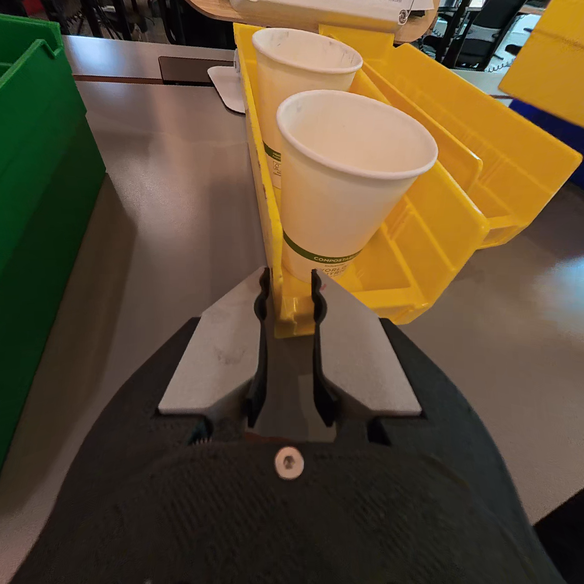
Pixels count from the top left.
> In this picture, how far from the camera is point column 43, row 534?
0.044m
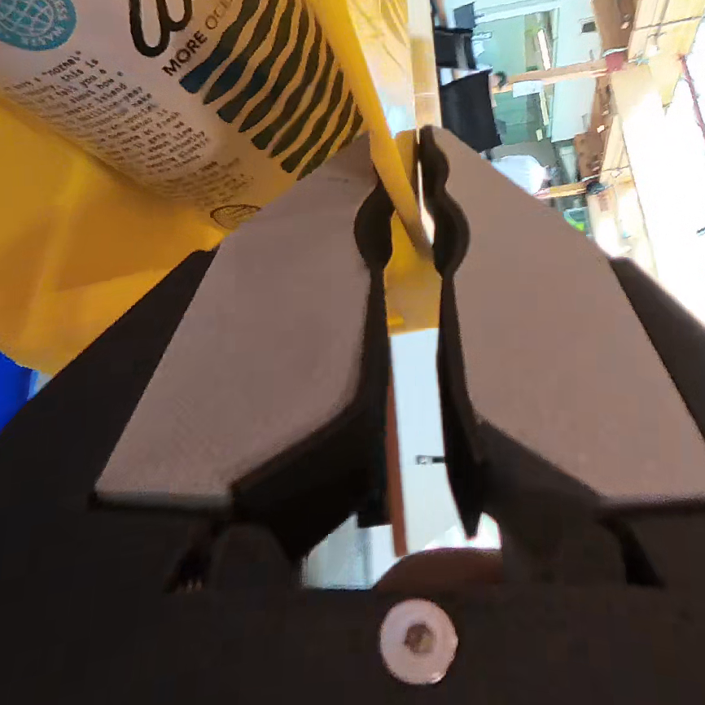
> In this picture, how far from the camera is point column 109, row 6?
0.108m
